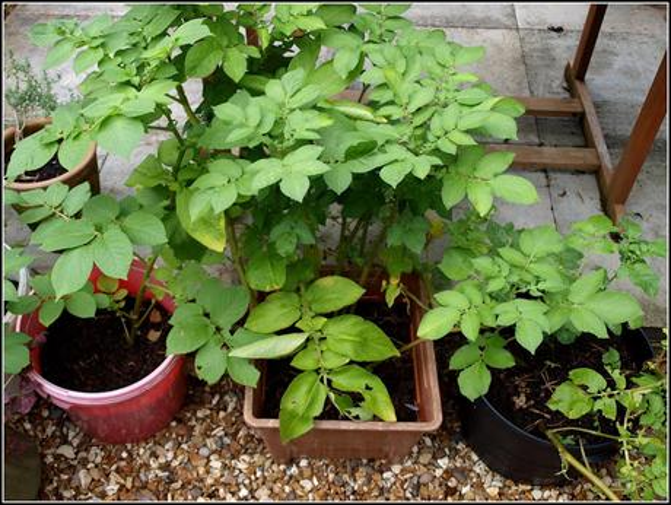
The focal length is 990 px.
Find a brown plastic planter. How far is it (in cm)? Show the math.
Position in the image: (359, 431)
Endpoints: (270, 453), (436, 374)
Span in pixels = sqrt((436 - 270)^2 + (453 - 374)^2) = 184 px
True span: about 30.4 cm
Distance from the camera = focal length * true span / span in pixels = 990 * 30.4 / 184 = 163.6 cm
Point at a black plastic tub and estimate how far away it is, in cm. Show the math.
Position in the image: (527, 445)
Endpoints: (480, 459), (652, 355)
Span in pixels = sqrt((652 - 480)^2 + (459 - 355)^2) = 201 px
True span: about 33.6 cm
Distance from the camera = focal length * true span / span in pixels = 990 * 33.6 / 201 = 165.5 cm
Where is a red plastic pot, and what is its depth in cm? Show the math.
Position in the image: (124, 402)
Endpoints: (21, 317), (168, 422)
Span in pixels = sqrt((168 - 21)^2 + (422 - 317)^2) = 181 px
True span: about 30.5 cm
Distance from the camera = focal length * true span / span in pixels = 990 * 30.5 / 181 = 166.8 cm
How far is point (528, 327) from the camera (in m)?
1.345
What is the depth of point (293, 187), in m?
1.231
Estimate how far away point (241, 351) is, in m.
1.476
